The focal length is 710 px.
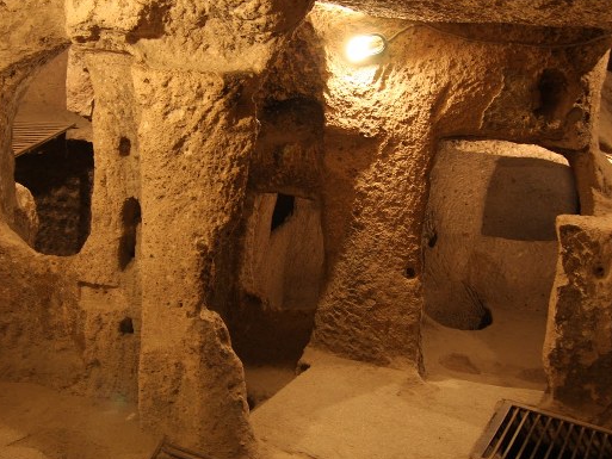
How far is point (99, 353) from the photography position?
14.0ft

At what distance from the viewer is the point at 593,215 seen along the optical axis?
4.75 metres

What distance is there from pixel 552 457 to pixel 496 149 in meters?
3.53

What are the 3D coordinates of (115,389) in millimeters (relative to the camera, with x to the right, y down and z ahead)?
(-1179, 988, 4300)

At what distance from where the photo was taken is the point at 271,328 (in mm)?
6166

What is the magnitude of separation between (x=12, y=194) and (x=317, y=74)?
2.22 metres

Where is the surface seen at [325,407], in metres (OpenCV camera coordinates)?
(0.11, 1.07, 4.31)

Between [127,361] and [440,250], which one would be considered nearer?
[127,361]

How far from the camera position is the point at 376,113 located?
4700 mm

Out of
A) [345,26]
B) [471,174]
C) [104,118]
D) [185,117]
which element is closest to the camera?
[185,117]

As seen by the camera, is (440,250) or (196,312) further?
(440,250)

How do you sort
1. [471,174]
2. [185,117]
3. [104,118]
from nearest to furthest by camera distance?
[185,117]
[104,118]
[471,174]

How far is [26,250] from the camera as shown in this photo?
4.37 meters

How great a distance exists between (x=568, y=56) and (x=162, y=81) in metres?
2.65

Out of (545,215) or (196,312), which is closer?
(196,312)

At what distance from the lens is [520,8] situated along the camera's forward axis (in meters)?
3.36

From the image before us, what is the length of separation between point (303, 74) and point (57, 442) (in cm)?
285

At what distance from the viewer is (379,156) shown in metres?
4.77

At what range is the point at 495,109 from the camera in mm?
4603

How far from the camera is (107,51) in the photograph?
365 cm

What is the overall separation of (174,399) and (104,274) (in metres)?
0.94

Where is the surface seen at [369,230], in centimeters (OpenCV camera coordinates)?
(43, 1, 489)

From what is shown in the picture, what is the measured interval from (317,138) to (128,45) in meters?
2.04
